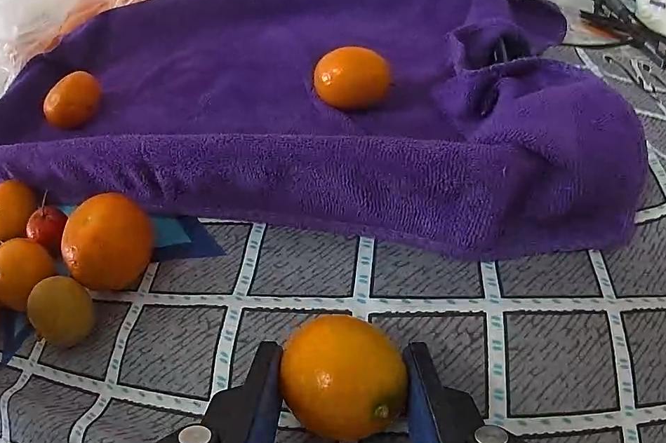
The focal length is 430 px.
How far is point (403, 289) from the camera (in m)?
0.14
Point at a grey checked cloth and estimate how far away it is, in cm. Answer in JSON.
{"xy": [580, 364], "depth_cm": 11.4}
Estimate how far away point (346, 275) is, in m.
0.15
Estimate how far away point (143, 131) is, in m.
0.22
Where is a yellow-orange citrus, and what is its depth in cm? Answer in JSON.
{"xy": [343, 376], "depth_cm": 9.5}
